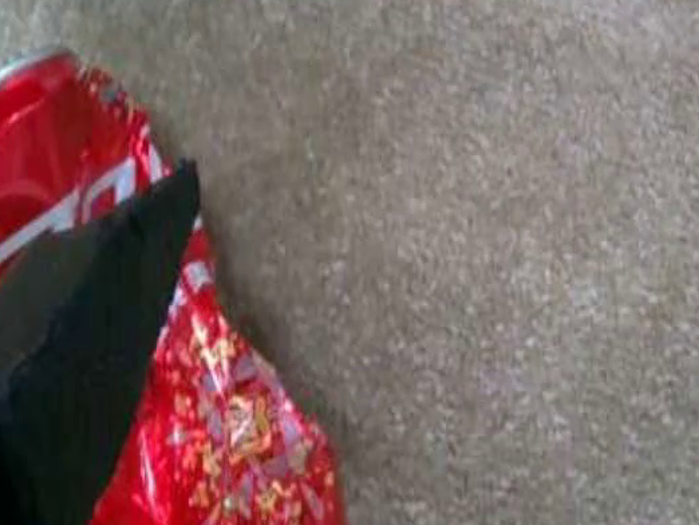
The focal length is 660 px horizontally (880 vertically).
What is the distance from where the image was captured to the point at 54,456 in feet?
0.27

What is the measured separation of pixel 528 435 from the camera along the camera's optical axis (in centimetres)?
20.0

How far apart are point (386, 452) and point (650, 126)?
113 millimetres

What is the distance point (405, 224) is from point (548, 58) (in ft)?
0.20

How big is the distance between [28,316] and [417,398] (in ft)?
0.44

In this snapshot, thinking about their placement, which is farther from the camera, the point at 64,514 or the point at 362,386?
the point at 362,386

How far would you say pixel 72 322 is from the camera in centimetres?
8.8

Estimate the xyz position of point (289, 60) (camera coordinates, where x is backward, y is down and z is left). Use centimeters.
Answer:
(-20.8, -4.9, 1.9)

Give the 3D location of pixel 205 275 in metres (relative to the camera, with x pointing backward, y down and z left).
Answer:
(-0.185, 0.002, 0.039)

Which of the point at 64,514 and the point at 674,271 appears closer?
the point at 64,514

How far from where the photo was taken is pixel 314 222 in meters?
0.21

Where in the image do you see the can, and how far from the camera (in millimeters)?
(220, 435), 176 millimeters

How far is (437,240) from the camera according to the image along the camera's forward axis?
0.668 feet

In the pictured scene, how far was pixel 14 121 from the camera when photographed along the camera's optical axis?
16.6 centimetres

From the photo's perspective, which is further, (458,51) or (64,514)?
(458,51)

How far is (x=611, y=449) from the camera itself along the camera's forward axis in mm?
197

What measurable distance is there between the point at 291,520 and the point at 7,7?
15.3 cm

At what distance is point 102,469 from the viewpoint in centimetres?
9.5
